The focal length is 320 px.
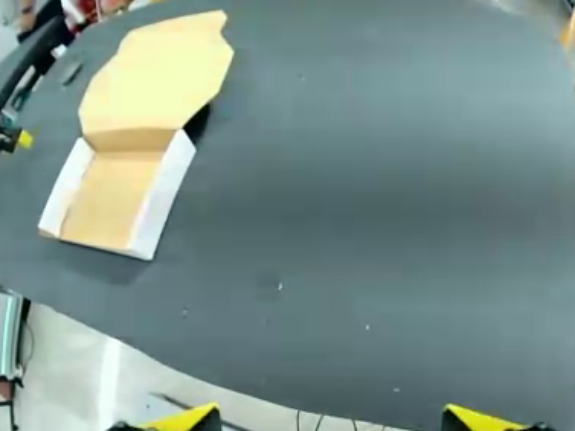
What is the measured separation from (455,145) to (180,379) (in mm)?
1111

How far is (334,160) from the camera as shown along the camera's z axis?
330 millimetres

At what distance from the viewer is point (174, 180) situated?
34.9 centimetres

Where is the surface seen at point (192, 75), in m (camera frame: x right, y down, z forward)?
(-0.115, -0.173, 0.348)

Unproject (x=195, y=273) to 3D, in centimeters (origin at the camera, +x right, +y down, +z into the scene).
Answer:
(-9.4, 5.6, 31.3)

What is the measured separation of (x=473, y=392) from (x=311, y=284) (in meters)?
0.18

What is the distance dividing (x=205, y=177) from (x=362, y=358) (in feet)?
0.83

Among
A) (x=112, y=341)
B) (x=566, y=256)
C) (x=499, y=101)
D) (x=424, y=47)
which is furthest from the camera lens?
(x=112, y=341)

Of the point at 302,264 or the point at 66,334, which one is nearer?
the point at 302,264

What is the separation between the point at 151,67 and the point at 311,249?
1.066ft

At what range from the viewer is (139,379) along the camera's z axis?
3.394 ft

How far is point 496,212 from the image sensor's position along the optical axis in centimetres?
27.5

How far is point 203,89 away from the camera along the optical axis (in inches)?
13.33

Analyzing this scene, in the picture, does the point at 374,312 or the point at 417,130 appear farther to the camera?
the point at 417,130

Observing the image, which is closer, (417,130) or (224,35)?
(417,130)

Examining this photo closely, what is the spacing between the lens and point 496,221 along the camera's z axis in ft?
0.89

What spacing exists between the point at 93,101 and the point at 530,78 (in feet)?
2.07

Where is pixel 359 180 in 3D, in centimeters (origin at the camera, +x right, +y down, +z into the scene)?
(7.1, -3.7, 31.5)

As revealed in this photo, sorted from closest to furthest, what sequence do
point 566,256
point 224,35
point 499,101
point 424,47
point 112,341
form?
point 566,256
point 499,101
point 424,47
point 224,35
point 112,341

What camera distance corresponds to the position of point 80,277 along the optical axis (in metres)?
0.35

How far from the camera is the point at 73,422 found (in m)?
1.03

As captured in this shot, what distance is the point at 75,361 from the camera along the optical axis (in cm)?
113.4
